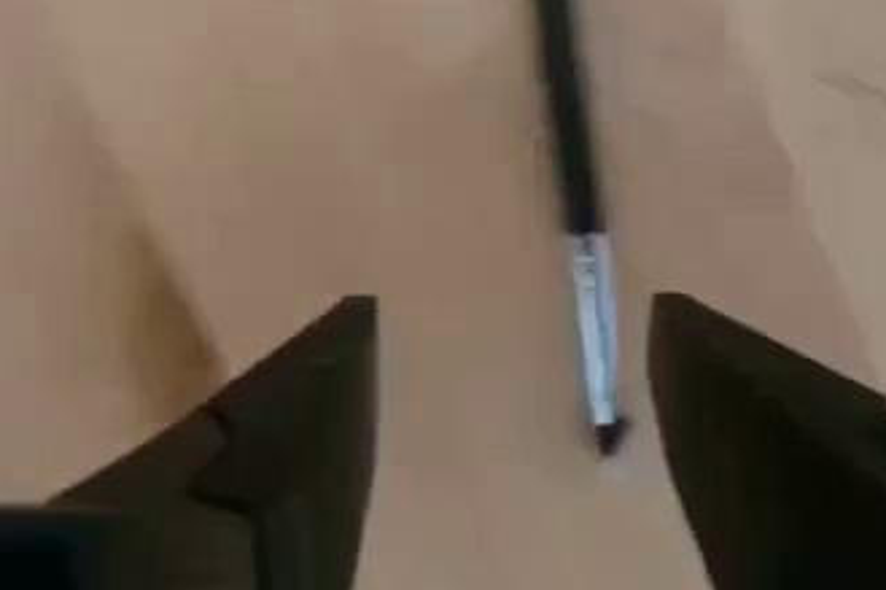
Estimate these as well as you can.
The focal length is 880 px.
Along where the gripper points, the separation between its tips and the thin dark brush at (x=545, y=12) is 4.2cm.
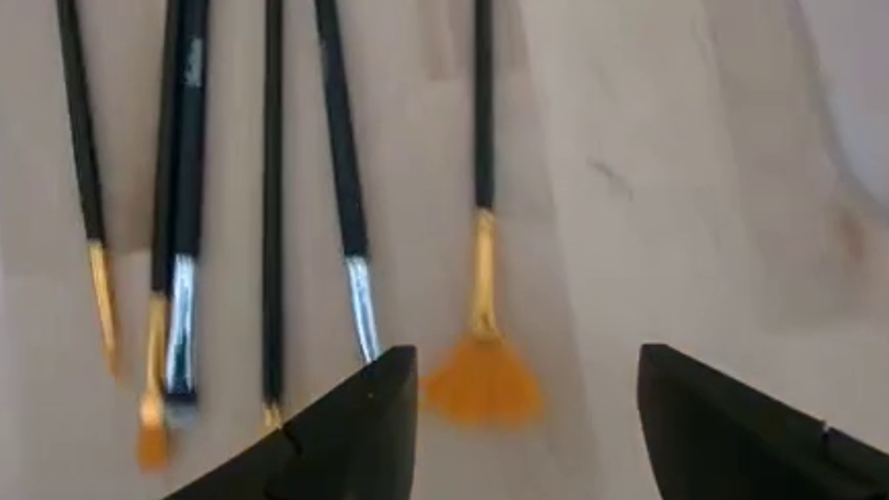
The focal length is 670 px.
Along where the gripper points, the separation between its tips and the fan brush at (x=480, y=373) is 4.9cm.
